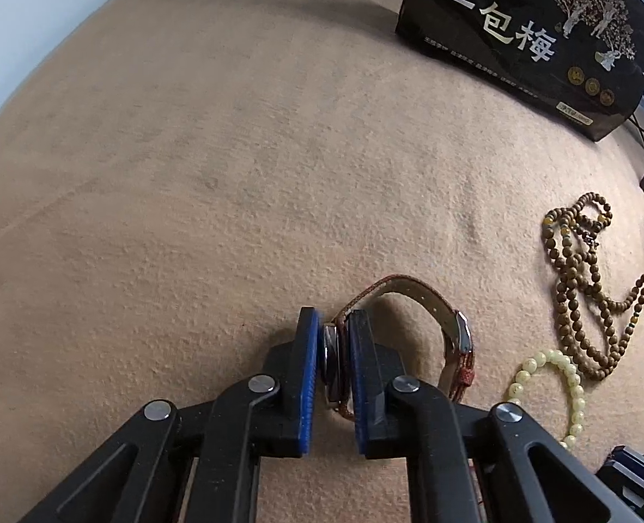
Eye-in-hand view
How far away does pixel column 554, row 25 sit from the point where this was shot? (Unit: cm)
16.8 centimeters
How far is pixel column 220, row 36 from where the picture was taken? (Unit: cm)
18.9 centimeters
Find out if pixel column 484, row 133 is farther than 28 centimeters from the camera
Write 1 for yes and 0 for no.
0
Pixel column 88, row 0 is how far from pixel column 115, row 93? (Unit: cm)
15.7 centimeters
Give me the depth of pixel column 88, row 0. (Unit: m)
0.175 meters
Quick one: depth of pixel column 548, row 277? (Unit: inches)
6.4 inches
